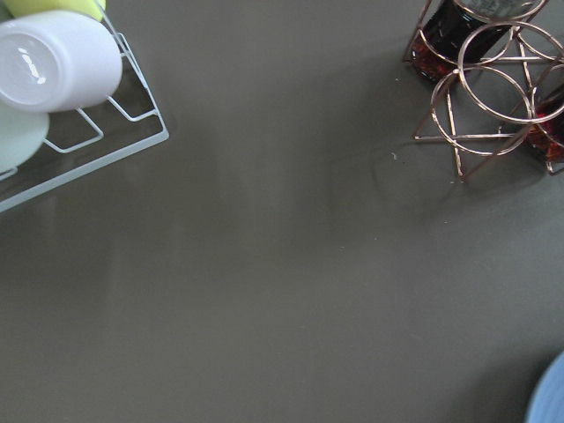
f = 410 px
What is the depth value of point (191,324)?
Around 36.4 centimeters.

Point (37,70) is how far from the camera?
Around 25.5 centimeters.

How much more depth does point (257,148) have than point (316,400)?
Around 6.1 centimeters.

How far away from the viewer does point (456,34) sit?
Around 34.9 centimeters.

How far does point (544,318) sit from point (316,400)?
Around 21.6 centimeters.

Work out how far point (204,332) is from the camera's viewpoint.
Around 36.3 centimeters.

Tell me the distance from the camera to point (544,318).
Around 36.6 centimeters.

